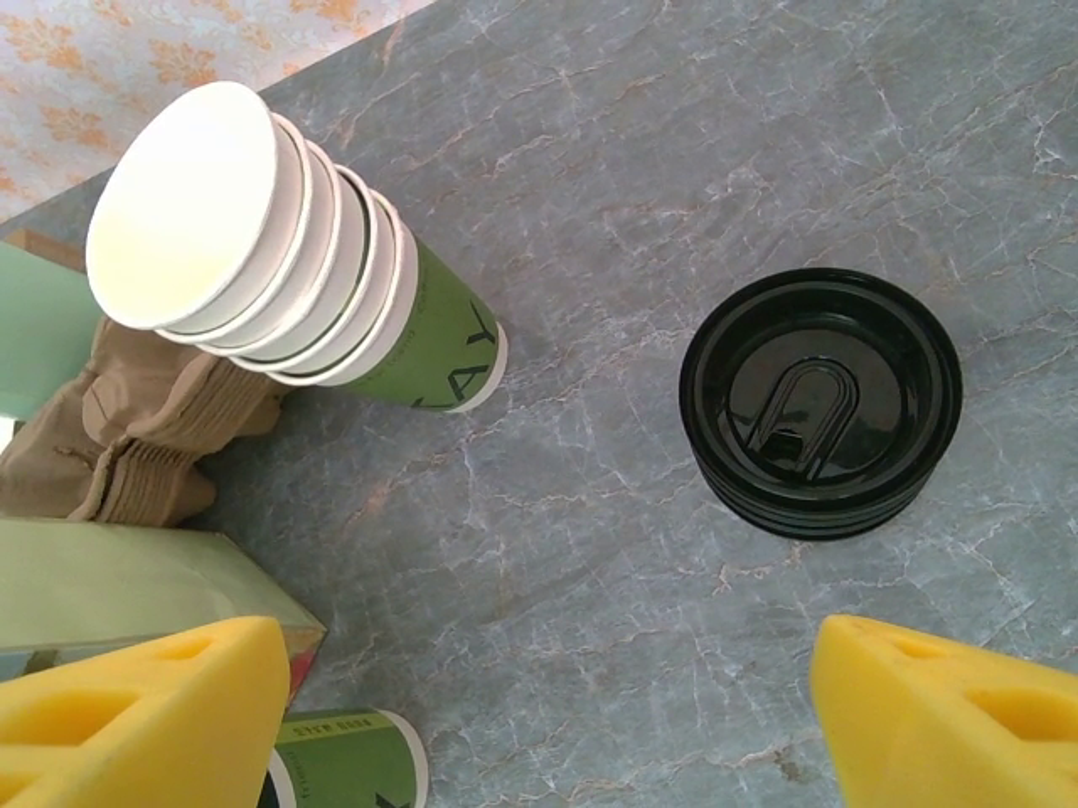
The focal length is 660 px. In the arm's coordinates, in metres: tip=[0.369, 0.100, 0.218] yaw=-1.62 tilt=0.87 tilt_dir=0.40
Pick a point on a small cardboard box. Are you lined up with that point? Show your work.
Small cardboard box: at (88, 588)
Spot straight below the gripper: (775, 622)
Error right in the picture ≈ -0.257 m
Error up in the picture ≈ 0.012 m
Picture right, in the arm's axes = (cos(yaw), sin(yaw)) = (cos(-1.62), sin(-1.62)) = (-0.049, -0.999)
Picture up, in the arm's axes = (-sin(yaw), cos(yaw)) = (0.999, -0.049)
Move = error right × picture right + error up × picture up = -0.257 × (-0.049, -0.999) + 0.012 × (0.999, -0.049) = (0.025, 0.256) m
Target = tip + move = (0.369, 0.100) + (0.025, 0.256) = (0.394, 0.356) m
Length of the move = √(0.025² + 0.256²) = 0.257 m
Lined up (within 0.02 m)? 0.257 ≥ 0.02, so no
